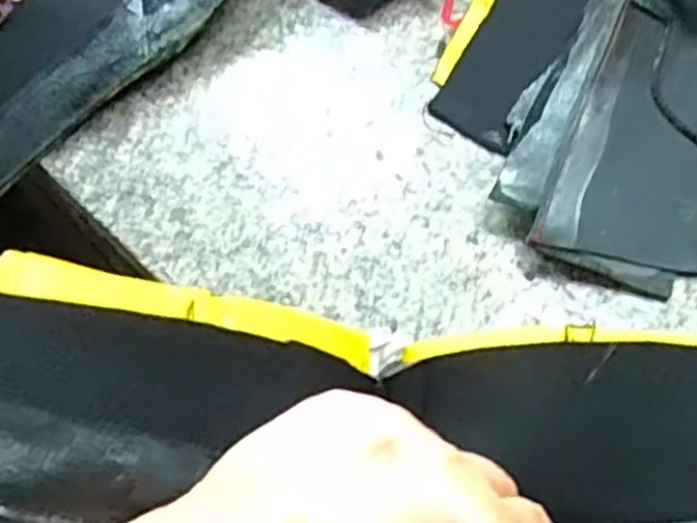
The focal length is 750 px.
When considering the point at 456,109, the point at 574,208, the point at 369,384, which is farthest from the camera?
the point at 456,109

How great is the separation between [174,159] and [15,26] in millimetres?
107

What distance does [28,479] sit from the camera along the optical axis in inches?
7.81

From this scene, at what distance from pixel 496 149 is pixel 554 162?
36 mm

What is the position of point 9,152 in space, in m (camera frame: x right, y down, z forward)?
(-0.160, -0.051, 0.365)

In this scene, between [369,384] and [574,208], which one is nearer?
[369,384]

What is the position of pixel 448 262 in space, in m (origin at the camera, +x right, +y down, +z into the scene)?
(0.045, 0.000, 0.340)

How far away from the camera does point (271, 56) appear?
40.7 cm

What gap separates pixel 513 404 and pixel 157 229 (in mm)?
178

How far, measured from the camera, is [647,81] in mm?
359

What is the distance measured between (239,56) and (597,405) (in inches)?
9.99

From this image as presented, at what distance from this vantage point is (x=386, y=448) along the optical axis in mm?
208

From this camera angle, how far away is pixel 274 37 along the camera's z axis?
1.358 ft

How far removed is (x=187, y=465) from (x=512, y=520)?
9.5 centimetres

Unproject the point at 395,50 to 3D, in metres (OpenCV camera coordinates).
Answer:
(0.025, -0.111, 0.408)

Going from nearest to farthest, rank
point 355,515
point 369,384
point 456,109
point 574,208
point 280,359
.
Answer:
point 355,515
point 280,359
point 369,384
point 574,208
point 456,109

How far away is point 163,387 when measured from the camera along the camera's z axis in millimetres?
228

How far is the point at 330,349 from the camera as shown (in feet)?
0.882

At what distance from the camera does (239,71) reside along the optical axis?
0.400 meters

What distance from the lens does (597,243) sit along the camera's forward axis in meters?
0.329

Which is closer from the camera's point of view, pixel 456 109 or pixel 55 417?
pixel 55 417

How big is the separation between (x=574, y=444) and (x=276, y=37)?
263 mm

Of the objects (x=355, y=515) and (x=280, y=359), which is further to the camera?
(x=280, y=359)
